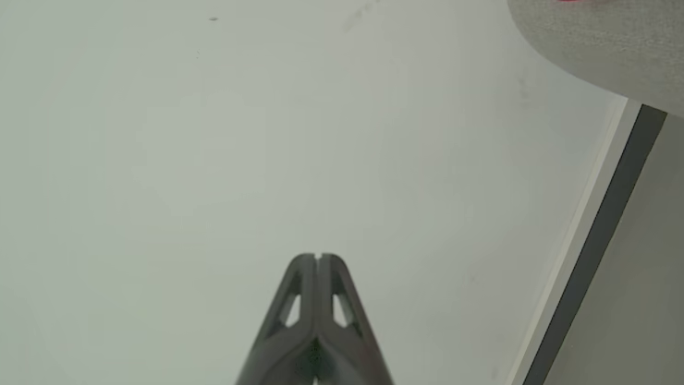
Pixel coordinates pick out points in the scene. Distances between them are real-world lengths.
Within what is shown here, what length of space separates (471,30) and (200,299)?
525 millimetres

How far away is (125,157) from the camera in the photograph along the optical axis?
0.580m

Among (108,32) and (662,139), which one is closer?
(108,32)

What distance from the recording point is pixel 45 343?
26.89 inches

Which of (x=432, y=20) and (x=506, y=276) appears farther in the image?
(x=506, y=276)

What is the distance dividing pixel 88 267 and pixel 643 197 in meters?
0.802

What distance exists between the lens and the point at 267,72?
555mm

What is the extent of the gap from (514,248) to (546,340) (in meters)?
0.193

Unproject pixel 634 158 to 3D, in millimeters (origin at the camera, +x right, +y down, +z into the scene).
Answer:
(395, -46, 626)

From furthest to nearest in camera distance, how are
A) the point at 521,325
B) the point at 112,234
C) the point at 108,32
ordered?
the point at 521,325 → the point at 112,234 → the point at 108,32

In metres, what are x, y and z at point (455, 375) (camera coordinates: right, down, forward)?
(0.196, 0.319, 0.764)

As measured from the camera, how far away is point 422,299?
698mm

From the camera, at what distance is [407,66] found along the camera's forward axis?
1.854ft

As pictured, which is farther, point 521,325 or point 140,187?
point 521,325

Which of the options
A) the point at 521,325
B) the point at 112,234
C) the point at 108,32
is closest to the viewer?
the point at 108,32

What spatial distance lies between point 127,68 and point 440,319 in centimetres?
57.1

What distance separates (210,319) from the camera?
684 millimetres

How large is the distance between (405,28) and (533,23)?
21.0cm

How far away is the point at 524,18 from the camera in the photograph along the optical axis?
0.376m

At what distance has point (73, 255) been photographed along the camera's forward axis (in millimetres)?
628

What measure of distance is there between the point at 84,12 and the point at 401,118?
0.391 m

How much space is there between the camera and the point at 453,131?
0.601 m

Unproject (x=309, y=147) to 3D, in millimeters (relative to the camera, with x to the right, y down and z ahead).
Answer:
(-44, -58, 593)
